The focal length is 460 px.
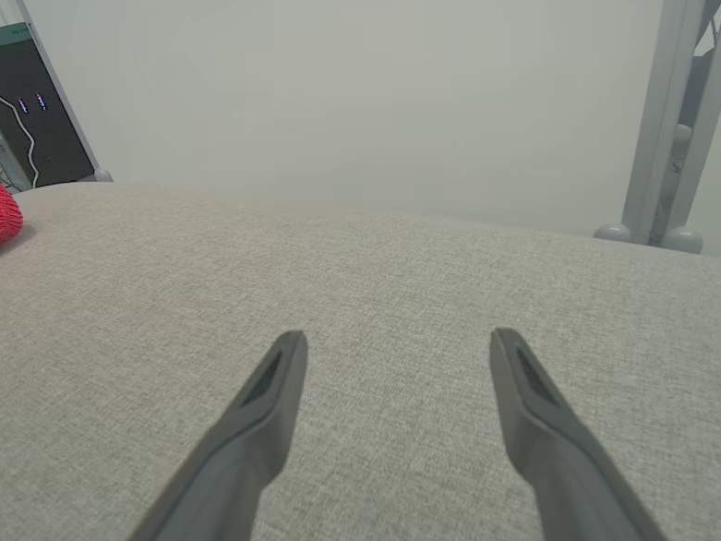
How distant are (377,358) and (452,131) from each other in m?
0.440

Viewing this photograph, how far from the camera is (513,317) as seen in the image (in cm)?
19.6

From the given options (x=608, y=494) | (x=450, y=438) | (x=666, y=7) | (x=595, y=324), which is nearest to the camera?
(x=608, y=494)

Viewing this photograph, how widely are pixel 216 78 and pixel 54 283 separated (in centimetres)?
51.7

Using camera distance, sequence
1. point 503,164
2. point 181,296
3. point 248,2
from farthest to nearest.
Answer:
point 248,2 > point 503,164 > point 181,296

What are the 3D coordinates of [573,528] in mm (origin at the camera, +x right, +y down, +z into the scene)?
(31, 37, 61)

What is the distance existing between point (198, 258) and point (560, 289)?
20.9cm

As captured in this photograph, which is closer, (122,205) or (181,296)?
(181,296)

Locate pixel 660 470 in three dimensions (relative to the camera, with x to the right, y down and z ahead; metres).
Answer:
(0.088, 0.059, 0.123)

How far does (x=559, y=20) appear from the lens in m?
0.445

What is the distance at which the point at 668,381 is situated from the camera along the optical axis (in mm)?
152

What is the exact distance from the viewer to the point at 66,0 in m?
0.776

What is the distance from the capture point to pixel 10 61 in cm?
148.0

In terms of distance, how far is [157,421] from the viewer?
0.169 meters

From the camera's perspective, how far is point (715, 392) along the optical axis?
14.5 cm

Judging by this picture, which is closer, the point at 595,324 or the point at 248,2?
the point at 595,324

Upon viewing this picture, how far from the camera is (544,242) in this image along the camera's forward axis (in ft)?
0.856

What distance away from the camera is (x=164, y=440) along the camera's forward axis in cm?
16.1

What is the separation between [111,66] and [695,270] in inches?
35.44

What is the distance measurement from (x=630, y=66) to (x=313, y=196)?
452 millimetres

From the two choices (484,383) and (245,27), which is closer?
(484,383)

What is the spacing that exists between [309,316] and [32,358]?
129 millimetres

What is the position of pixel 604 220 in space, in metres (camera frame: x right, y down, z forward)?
(0.285, -0.059, 0.519)
